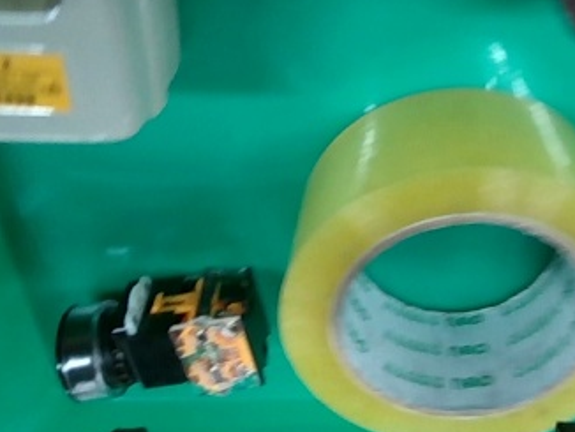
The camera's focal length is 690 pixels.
From the camera, how far is the spot at pixel (x=429, y=159)?
[a] 17.8 centimetres
[b] 34.9 centimetres
a
Between the spot at pixel (x=2, y=357) and the spot at pixel (x=203, y=108), which is at greater depth?
[a] the spot at pixel (x=203, y=108)
[b] the spot at pixel (x=2, y=357)
b
Quick one: the spot at pixel (x=23, y=43) or the spot at pixel (x=306, y=80), which is farther out from the camera?
[a] the spot at pixel (x=306, y=80)
[b] the spot at pixel (x=23, y=43)
a
Tell me the distance from the camera to the spot at pixel (x=339, y=138).
[a] 21.9 centimetres
[b] 44.2 centimetres
[c] 89.6 centimetres
a
Estimate the camera's range to the spot at pixel (x=76, y=27).
[a] 15.8 centimetres
[b] 43.4 centimetres
[c] 26.2 centimetres
a
